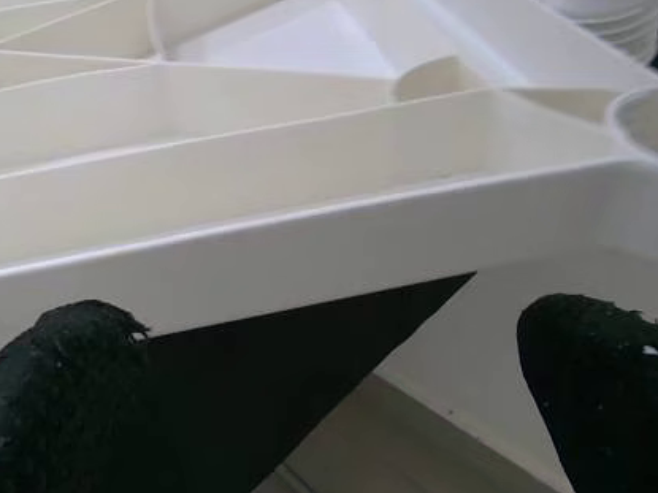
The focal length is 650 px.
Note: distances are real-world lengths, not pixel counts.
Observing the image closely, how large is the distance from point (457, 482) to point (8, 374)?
2.828ft

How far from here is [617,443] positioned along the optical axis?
0.079 m

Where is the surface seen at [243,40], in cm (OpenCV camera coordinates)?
(-4.1, -9.7, 30.6)

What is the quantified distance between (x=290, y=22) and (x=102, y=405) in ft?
0.901

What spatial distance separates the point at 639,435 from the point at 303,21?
0.285 metres

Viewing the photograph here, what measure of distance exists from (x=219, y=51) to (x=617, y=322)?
249 mm

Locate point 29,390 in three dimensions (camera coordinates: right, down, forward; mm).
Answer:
(-33, 16, 68)

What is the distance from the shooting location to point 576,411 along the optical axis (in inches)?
3.46

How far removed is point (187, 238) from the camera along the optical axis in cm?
14.1

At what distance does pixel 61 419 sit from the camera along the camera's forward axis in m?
0.070

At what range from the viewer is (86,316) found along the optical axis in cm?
8.6

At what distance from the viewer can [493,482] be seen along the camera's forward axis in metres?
0.852

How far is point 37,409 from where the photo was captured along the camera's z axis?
0.067 m

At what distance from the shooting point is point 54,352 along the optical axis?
0.245 feet

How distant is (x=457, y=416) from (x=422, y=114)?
77.2 centimetres

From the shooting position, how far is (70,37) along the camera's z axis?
0.261 metres

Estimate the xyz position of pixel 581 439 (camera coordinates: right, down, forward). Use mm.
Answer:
(33, 26, 87)
